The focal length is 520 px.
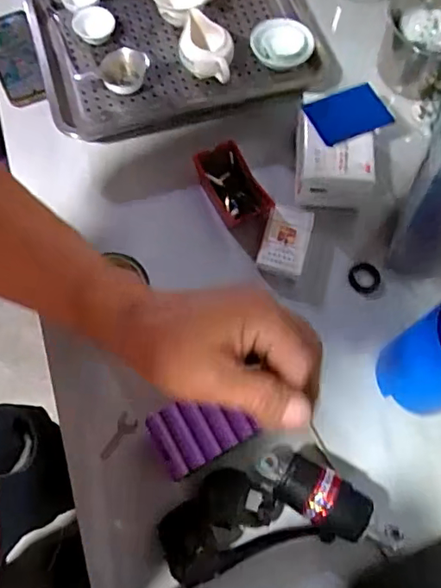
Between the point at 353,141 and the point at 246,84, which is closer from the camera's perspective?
the point at 353,141

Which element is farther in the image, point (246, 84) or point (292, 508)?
point (246, 84)

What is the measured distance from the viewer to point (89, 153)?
28.66 inches

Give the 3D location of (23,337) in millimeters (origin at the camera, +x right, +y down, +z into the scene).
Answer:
(-510, 113, 1350)

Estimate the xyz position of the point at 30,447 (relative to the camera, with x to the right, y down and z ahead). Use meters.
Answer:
(-0.202, 0.163, 0.557)

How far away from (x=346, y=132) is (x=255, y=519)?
18.26 inches

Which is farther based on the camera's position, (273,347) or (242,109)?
(242,109)

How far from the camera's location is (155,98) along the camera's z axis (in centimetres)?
71.6

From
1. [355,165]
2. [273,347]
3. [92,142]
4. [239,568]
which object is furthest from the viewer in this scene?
[92,142]

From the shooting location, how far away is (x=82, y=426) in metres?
0.577

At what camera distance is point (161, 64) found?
0.739 metres

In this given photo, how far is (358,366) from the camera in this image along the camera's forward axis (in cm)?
62.2

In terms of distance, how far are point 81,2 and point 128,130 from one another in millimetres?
225

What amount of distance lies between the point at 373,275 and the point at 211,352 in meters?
0.405

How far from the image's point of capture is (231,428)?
0.529 metres

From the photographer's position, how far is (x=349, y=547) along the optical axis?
1.768 ft

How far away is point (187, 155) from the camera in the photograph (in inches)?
27.34

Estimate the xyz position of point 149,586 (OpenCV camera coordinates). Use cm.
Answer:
(-7.0, 29.1, 52.5)

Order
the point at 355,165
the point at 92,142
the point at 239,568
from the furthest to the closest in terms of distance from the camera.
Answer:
the point at 92,142
the point at 355,165
the point at 239,568

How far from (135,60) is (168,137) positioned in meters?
0.110

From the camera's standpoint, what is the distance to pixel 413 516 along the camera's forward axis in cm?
57.1

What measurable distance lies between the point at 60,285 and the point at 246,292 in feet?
0.384
